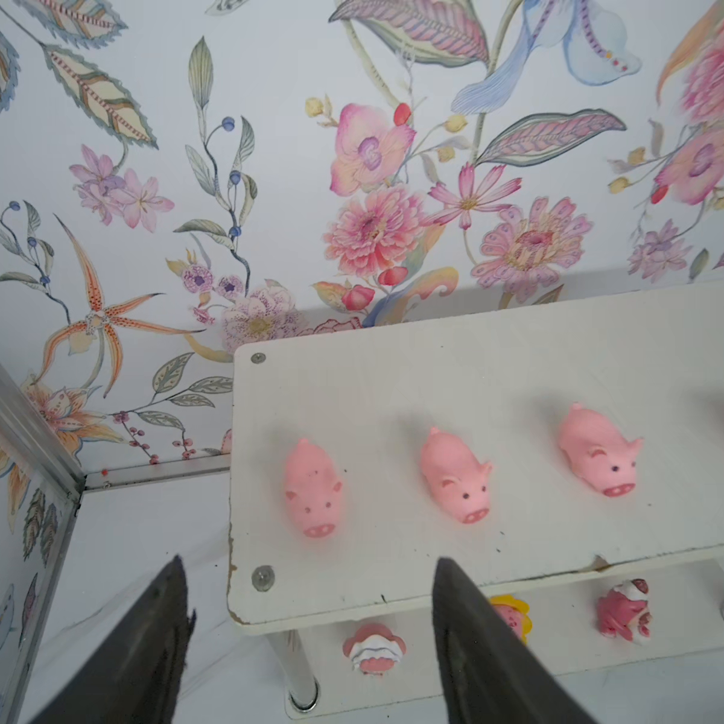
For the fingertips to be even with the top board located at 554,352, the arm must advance 8.6 in.
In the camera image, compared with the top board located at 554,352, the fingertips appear lower.
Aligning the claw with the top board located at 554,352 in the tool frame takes 7.4 in to the right and 2.1 in down.
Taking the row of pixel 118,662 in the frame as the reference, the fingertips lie above it.
